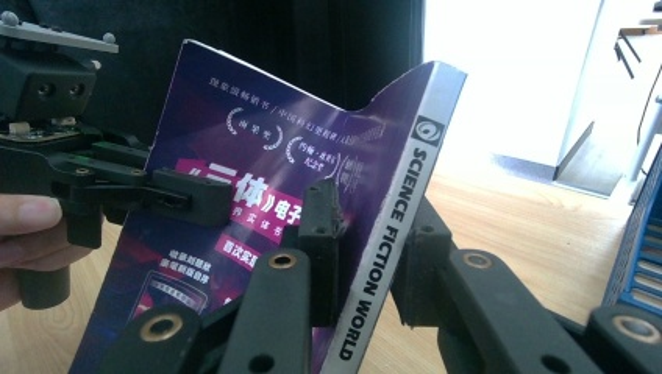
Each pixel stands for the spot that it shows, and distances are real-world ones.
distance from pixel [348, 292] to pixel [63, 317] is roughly 35.8 cm
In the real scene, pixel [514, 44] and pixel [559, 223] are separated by 146.6 cm, point to point.
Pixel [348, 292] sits 7.5 cm from the camera.
